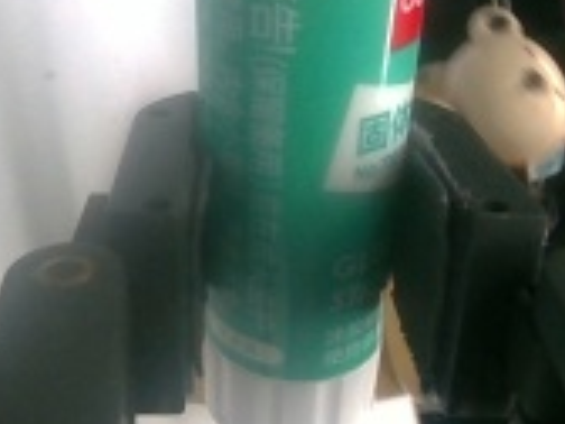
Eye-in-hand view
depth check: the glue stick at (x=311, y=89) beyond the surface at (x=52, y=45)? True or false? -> false
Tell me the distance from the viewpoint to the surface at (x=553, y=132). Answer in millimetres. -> 154 mm
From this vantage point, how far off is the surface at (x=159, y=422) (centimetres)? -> 18.0 cm
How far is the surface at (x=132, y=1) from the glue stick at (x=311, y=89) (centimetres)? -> 13.7 cm
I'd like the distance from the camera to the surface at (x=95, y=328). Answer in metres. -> 0.061 m
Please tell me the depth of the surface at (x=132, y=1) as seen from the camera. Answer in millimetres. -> 197 mm
